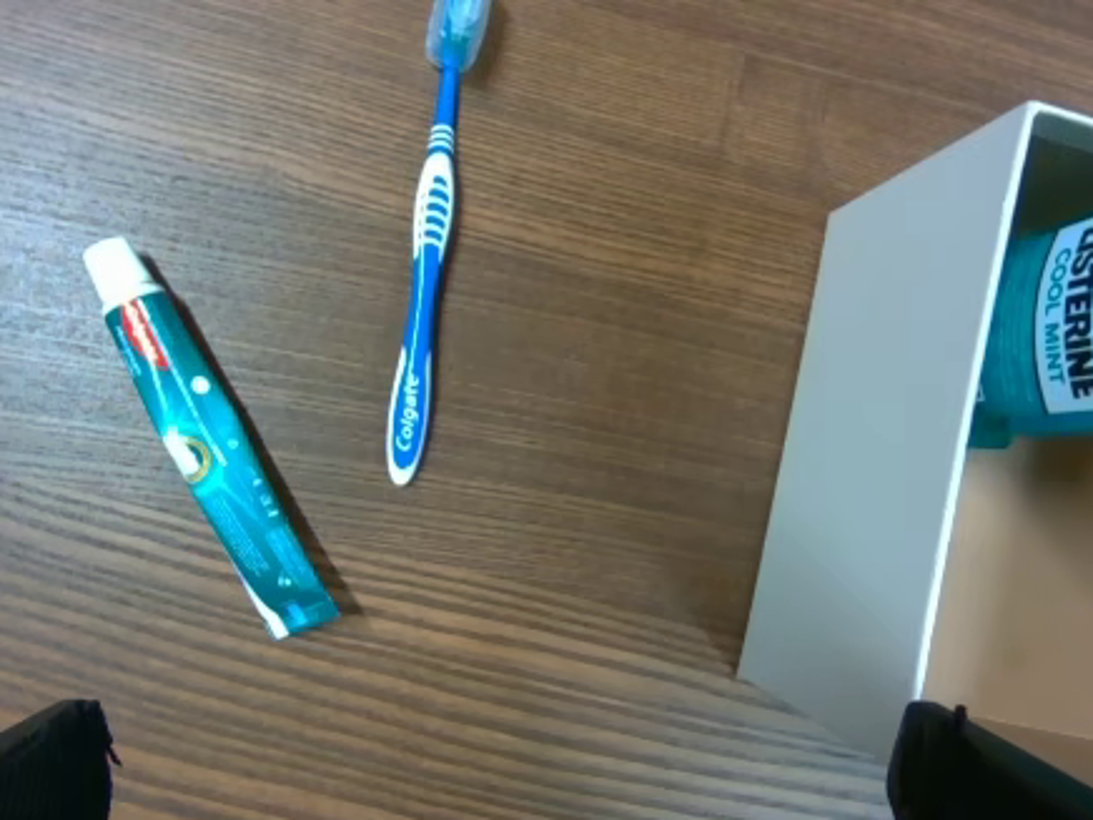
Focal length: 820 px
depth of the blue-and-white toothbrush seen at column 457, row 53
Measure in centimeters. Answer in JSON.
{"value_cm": 28.6}
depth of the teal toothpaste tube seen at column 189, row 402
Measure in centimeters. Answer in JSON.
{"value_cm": 26.4}
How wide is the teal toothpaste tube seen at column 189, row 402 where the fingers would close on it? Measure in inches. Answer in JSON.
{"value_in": 1.0}
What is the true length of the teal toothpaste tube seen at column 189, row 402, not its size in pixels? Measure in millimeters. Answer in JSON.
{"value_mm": 143}
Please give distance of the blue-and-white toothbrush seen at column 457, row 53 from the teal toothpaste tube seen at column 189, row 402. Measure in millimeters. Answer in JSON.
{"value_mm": 153}
